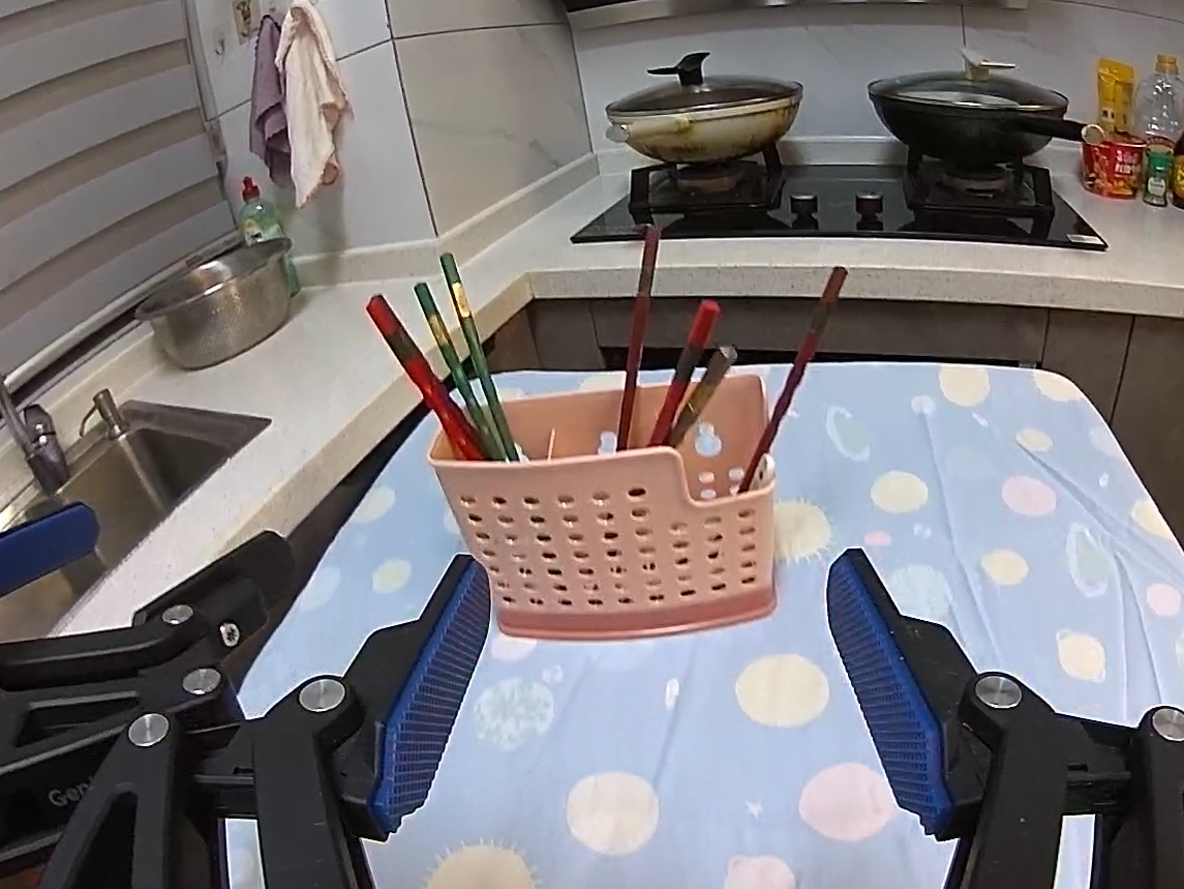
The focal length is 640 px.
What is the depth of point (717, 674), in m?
0.36
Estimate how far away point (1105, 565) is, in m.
0.37
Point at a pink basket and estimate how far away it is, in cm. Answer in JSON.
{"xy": [588, 543], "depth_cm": 35.2}
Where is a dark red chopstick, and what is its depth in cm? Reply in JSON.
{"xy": [708, 310], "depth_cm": 27.6}
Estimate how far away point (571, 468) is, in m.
0.32
